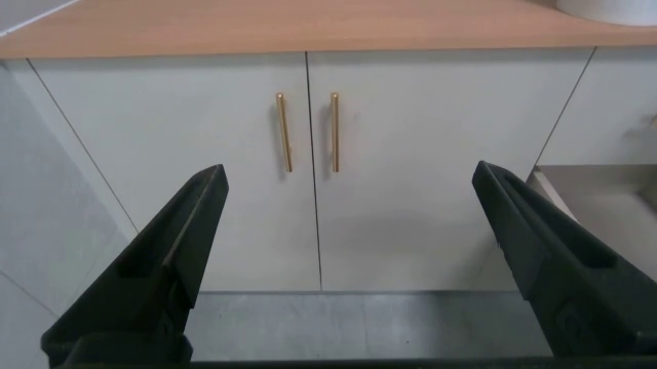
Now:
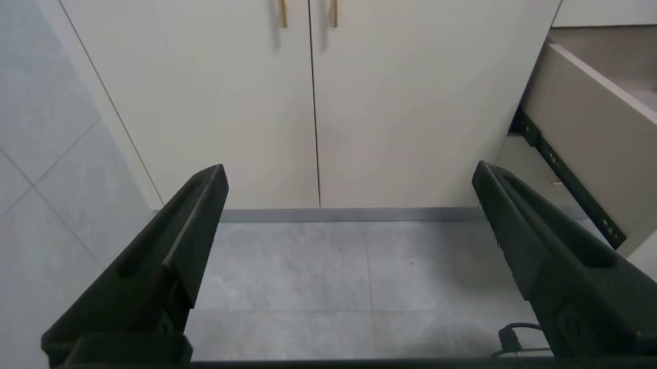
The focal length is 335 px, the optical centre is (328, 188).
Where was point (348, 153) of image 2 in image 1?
[348, 252]
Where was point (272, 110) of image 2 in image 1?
[277, 221]
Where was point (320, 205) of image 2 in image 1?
[321, 287]
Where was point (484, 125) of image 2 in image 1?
[476, 233]
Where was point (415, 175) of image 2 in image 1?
[411, 267]
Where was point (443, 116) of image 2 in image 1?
[439, 226]
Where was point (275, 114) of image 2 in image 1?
[280, 224]
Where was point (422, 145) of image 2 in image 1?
[418, 246]
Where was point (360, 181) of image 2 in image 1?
[360, 271]
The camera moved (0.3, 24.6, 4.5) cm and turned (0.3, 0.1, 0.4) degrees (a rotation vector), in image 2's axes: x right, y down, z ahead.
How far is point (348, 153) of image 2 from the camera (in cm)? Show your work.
Same point in image 1: (348, 252)
Lens distortion: small
Without the rotation = (348, 252) rotated by (-0.3, -0.1, -0.4) degrees = (348, 254)
Parallax in y = 254 − 153 = 101 px
Pixels from centre = 254 − 188 = 66 px
Depth = (focal length × move down − pixels from centre × move ahead) / parallax = (335 × 24.6 − 66 × 4.5) / 101 = (8241 − 297) / 101 = 7944 / 101 = 78.7 cm
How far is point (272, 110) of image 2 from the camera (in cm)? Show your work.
Same point in image 1: (277, 221)
Lens distortion: small
Without the rotation = (277, 221) rotated by (-0.3, -0.1, -0.4) degrees = (277, 223)
Parallax in y = 223 − 110 = 113 px
Pixels from centre = 223 − 188 = 35 px
Depth = (focal length × move down − pixels from centre × move ahead) / parallax = (335 × 24.6 − 35 × 4.5) / 113 = (8241 − 157.5) / 113 = 8083.5 / 113 = 71.5 cm
